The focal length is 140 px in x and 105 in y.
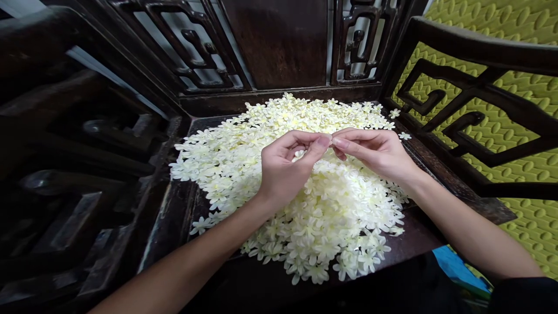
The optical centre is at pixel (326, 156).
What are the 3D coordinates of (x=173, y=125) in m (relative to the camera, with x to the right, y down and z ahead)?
(-0.350, -0.093, 0.322)

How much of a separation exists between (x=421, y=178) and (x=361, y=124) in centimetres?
25.0

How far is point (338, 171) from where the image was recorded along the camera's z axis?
0.714ft

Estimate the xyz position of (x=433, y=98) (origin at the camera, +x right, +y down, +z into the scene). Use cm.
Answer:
(22.9, -16.3, 30.3)

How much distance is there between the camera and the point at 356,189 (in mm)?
210

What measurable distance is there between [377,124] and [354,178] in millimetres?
251

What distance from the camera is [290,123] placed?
1.004 ft

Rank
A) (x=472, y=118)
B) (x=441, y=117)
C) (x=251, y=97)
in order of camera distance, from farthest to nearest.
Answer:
(x=251, y=97) > (x=441, y=117) > (x=472, y=118)

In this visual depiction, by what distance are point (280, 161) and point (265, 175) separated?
27mm

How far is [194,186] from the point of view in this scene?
0.870ft

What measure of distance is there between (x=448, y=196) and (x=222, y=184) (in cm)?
35.2

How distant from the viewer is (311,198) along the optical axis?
20.4 cm

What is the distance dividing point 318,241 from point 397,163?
16.2 cm

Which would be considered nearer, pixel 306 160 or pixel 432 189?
pixel 306 160

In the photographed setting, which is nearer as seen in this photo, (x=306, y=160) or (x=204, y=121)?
(x=306, y=160)

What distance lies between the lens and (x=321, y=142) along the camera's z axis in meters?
0.166

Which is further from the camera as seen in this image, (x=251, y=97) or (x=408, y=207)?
(x=251, y=97)

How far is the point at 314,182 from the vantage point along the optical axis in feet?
0.722

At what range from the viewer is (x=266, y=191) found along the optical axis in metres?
0.156

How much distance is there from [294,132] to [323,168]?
0.283 feet

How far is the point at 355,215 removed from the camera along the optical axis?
0.630ft

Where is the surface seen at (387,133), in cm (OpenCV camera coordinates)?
(7.7, -3.8, 17.9)

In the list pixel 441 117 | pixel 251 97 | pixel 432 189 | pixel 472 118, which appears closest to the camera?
pixel 432 189
